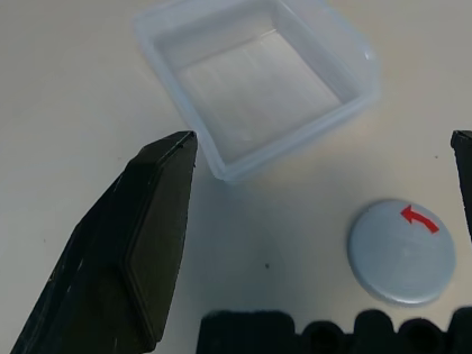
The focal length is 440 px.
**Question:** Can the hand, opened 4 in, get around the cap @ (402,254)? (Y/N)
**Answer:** Y.

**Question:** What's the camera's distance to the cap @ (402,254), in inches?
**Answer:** 8.6 in.

